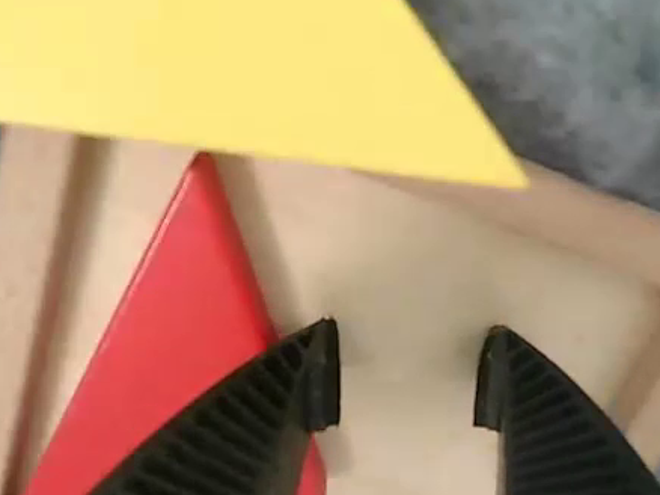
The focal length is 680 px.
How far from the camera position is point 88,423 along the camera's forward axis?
0.132 meters

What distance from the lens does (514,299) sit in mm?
120

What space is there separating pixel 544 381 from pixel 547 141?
0.124 feet

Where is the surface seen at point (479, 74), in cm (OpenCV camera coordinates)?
(2.3, -2.6, 10.2)

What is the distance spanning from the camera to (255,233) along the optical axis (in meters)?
0.119

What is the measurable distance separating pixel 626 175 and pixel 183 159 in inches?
2.85

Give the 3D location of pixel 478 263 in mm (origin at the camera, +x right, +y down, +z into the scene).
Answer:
(26, 3, 118)

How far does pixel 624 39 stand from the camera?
99mm

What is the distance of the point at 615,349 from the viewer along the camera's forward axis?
12.3 centimetres

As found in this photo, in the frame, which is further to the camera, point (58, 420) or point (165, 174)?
point (58, 420)

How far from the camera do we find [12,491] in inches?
5.53

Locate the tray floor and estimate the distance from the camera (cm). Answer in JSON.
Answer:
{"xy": [391, 254], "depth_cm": 11.9}

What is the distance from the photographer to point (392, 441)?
13.6 cm

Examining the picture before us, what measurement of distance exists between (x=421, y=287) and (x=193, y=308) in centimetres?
4.0

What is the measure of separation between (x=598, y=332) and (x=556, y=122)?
42 mm

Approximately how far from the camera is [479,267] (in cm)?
11.8

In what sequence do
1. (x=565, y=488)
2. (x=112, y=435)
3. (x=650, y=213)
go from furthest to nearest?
(x=112, y=435), (x=650, y=213), (x=565, y=488)

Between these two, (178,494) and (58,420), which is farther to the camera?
(58,420)
